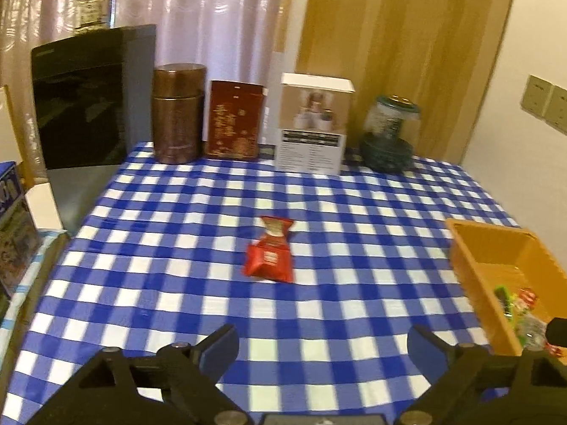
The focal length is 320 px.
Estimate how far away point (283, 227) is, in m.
0.440
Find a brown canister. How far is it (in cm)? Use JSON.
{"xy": [178, 101], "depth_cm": 49.8}
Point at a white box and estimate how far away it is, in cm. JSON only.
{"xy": [314, 103], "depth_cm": 53.1}
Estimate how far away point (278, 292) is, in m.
0.379
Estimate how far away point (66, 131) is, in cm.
60.6
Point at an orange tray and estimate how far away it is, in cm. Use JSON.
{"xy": [488, 256], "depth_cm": 48.5}
